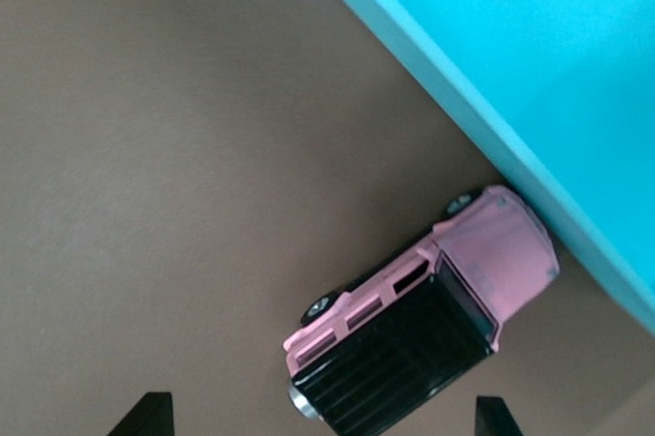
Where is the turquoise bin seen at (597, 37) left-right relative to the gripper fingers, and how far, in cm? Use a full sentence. The left/right gap between the gripper fingers and the turquoise bin seen at (597, 37) measures 11.4 cm right.
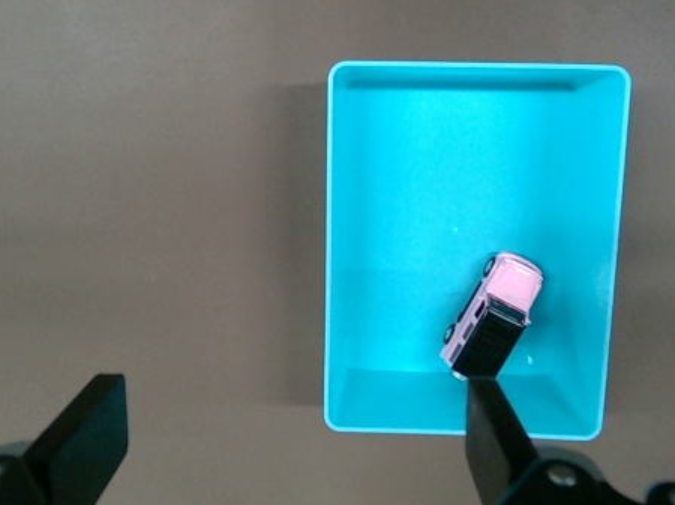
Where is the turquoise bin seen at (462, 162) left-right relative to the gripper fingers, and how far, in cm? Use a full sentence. The left/right gap between the gripper fingers and the turquoise bin seen at (462, 162) measures 13.4 cm right.
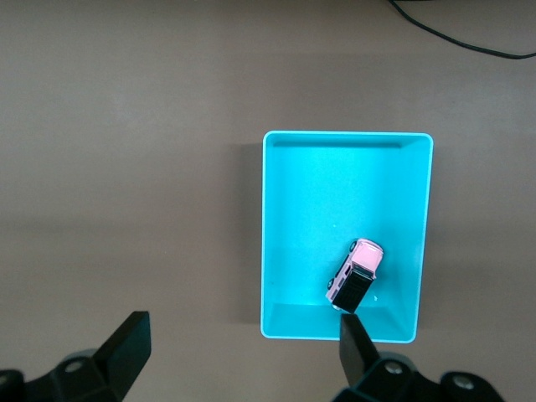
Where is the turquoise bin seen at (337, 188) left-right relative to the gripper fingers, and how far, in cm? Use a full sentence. The left/right gap between the gripper fingers and the turquoise bin seen at (337, 188) measures 13.3 cm right.
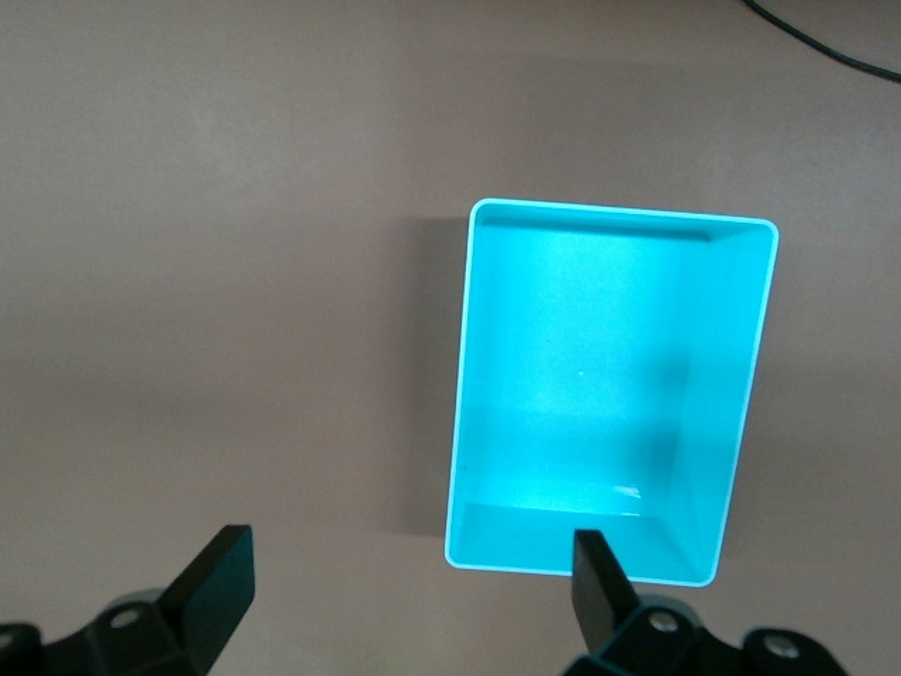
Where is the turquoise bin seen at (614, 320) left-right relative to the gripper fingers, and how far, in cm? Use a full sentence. The left/right gap between the gripper fingers and the turquoise bin seen at (614, 320) measures 17.2 cm right.
